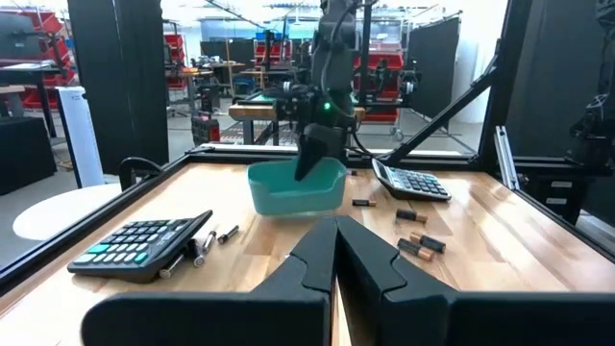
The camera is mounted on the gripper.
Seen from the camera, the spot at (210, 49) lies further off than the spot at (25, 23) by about 111 centimeters.
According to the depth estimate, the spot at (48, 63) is 355 centimeters from the camera.
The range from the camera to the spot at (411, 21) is 470 centimeters.
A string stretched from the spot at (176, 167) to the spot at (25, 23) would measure 448 centimeters.
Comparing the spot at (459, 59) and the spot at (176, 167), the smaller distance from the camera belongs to the spot at (176, 167).
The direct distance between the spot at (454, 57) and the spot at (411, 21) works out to 84 centimeters.
